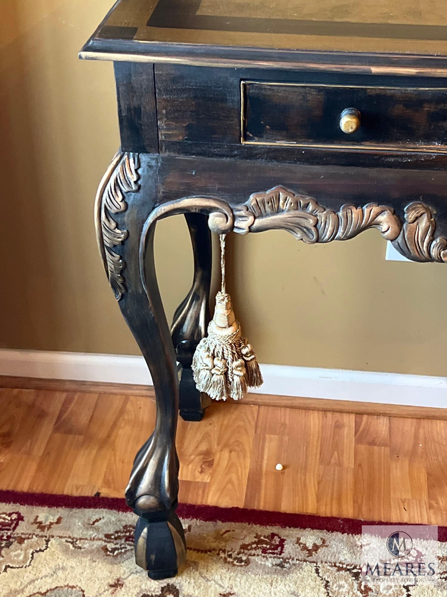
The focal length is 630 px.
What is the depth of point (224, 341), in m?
1.03
